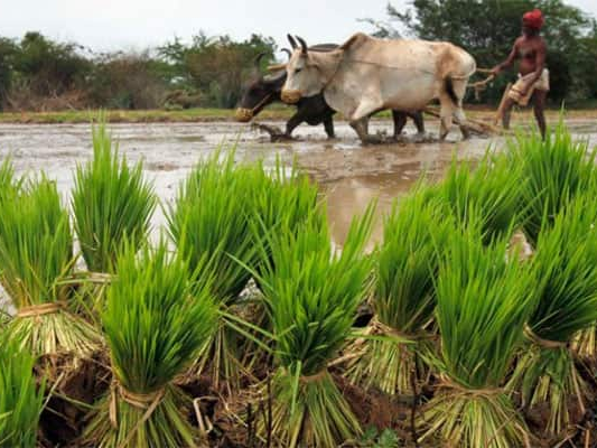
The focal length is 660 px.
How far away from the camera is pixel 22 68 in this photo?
1809 centimetres

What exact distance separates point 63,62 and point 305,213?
18.4 meters

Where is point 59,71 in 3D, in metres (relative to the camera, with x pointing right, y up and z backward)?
(-6.71, 4.30, -18.32)

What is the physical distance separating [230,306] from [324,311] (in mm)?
440

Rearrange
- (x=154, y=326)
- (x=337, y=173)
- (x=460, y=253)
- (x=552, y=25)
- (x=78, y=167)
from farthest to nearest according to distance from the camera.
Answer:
(x=552, y=25) > (x=337, y=173) > (x=78, y=167) > (x=460, y=253) > (x=154, y=326)

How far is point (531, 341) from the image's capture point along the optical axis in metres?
1.51

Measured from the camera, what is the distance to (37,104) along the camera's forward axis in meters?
16.6

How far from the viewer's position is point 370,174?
494cm

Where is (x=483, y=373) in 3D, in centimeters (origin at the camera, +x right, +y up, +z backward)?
(37, -30, -133)

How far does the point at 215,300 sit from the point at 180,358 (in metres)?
0.34

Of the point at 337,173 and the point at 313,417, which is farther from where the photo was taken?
the point at 337,173

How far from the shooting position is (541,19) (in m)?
6.90

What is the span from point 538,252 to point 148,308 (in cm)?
83

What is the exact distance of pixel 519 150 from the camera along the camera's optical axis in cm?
220

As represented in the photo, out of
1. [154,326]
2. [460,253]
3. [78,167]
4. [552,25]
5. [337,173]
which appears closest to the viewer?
[154,326]

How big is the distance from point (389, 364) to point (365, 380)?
7 centimetres

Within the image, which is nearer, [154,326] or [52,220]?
[154,326]

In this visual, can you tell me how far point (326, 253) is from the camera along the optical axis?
4.20ft

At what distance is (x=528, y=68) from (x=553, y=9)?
14.7 metres

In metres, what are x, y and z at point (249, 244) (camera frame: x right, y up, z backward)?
(-0.12, -0.05, -1.61)

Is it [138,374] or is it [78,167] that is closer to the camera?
[138,374]

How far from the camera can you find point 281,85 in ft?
26.7

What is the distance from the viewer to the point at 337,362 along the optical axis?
1508mm
